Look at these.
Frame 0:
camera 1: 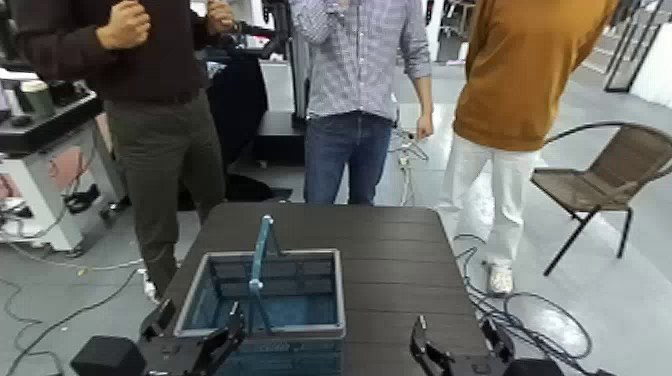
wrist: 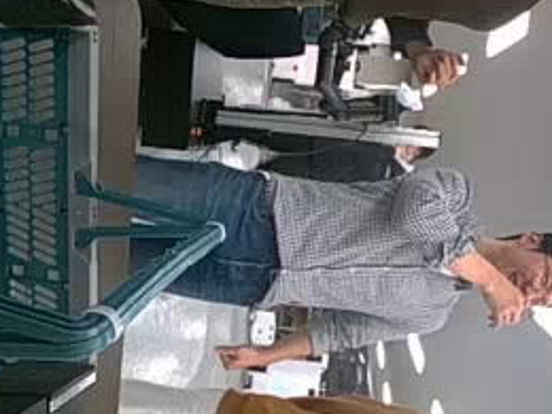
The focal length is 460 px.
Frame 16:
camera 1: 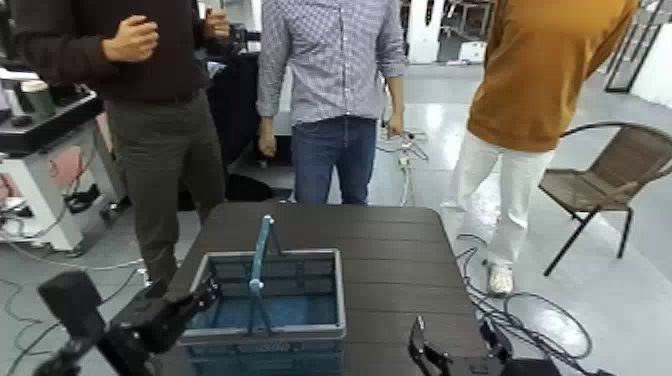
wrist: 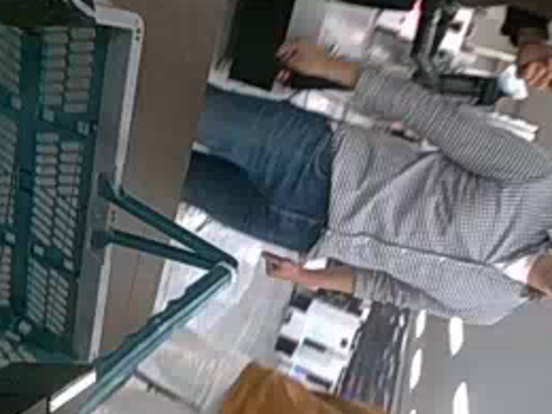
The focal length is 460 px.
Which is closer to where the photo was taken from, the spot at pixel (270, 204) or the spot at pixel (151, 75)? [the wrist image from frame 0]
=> Between the spot at pixel (270, 204) and the spot at pixel (151, 75), the one more in the foreground is the spot at pixel (270, 204).
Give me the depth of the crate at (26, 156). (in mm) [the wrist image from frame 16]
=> Relative to the camera, the crate at (26, 156) sits at a depth of 379 millimeters.
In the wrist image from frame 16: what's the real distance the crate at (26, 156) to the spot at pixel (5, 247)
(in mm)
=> A string stretched from the crate at (26, 156) to the spot at pixel (5, 247) would measure 90 millimeters.
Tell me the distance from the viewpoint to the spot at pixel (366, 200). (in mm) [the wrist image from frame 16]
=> The spot at pixel (366, 200) sits 1006 millimeters from the camera.
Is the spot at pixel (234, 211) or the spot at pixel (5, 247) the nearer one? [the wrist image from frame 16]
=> The nearer to the camera, of the spot at pixel (234, 211) and the spot at pixel (5, 247), is the spot at pixel (5, 247).
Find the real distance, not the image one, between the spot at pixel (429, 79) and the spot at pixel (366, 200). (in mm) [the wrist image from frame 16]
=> The spot at pixel (429, 79) and the spot at pixel (366, 200) are 999 millimeters apart.
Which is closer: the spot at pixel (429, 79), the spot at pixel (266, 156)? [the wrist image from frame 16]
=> Out of the spot at pixel (429, 79) and the spot at pixel (266, 156), closest to the camera is the spot at pixel (266, 156).
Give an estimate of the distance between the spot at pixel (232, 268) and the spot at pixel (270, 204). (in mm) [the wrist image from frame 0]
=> The distance separating the spot at pixel (232, 268) and the spot at pixel (270, 204) is roughly 177 millimeters.
